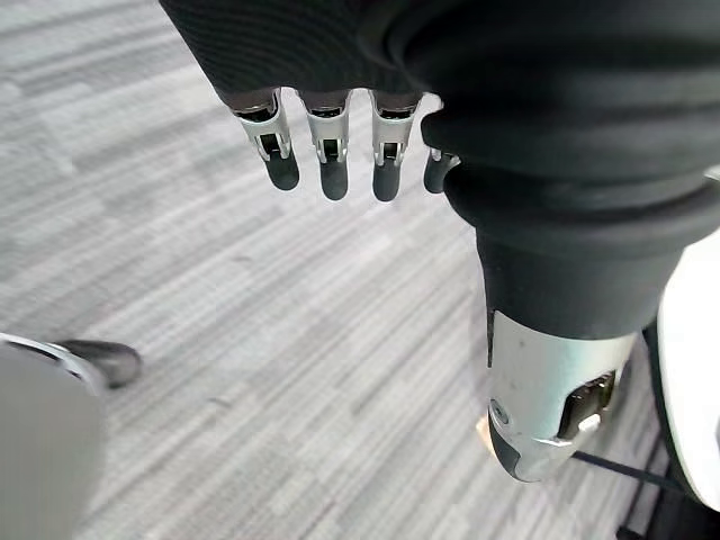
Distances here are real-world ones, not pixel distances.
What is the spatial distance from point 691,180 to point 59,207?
63.2 centimetres

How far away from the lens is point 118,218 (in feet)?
1.625

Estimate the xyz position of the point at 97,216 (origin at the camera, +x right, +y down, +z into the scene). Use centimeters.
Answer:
(-38.5, -9.1, 48.3)

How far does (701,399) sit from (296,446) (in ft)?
2.541

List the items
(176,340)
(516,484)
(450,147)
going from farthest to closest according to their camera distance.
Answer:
(516,484) → (176,340) → (450,147)

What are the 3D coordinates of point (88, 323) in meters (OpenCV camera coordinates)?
(-0.384, 0.058, 0.466)

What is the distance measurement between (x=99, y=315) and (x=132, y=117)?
0.301 meters

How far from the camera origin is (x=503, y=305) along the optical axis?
0.082 metres

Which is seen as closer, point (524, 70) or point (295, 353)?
point (524, 70)

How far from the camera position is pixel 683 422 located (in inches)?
24.79

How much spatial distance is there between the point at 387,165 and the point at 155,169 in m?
0.502

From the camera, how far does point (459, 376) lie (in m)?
0.817

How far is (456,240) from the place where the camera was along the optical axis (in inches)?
32.88

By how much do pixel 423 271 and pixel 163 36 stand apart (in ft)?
2.083

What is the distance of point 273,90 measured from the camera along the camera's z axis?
0.110 m

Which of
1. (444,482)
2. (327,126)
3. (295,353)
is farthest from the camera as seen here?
(444,482)

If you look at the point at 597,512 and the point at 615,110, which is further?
the point at 597,512

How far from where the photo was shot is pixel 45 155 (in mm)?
463

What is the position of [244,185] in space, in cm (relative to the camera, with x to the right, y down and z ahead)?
(-21.4, -16.6, 58.7)

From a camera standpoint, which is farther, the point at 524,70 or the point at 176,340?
the point at 176,340

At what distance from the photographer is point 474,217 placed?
0.071 meters

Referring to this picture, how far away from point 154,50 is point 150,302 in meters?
0.403

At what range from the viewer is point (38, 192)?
0.455 meters
